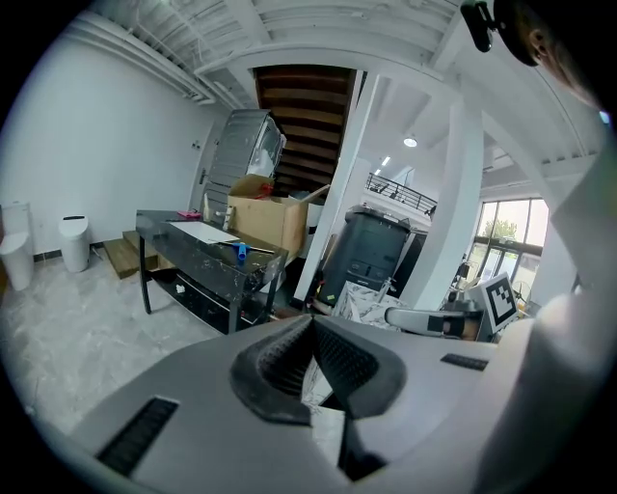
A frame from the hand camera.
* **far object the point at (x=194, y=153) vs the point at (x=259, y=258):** The point at (x=194, y=153).
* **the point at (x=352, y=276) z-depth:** 117 centimeters.
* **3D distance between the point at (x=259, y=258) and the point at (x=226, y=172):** 112 centimeters.
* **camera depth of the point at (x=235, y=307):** 53 centimeters.
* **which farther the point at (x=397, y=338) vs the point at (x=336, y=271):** The point at (x=336, y=271).
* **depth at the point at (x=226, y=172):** 123 centimeters.
